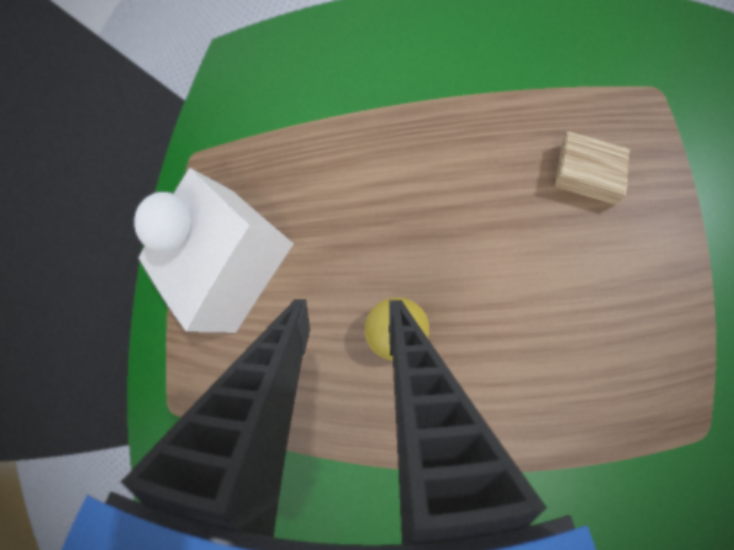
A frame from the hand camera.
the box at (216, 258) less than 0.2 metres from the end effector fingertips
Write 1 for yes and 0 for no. 1
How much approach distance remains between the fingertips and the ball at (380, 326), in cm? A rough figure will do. about 5 centimetres
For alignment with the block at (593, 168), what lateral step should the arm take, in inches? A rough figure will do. right 6 inches
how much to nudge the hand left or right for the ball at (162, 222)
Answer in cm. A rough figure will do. left 13 centimetres
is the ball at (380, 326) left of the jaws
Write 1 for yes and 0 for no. 0
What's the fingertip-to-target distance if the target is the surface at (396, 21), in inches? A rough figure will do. about 12 inches
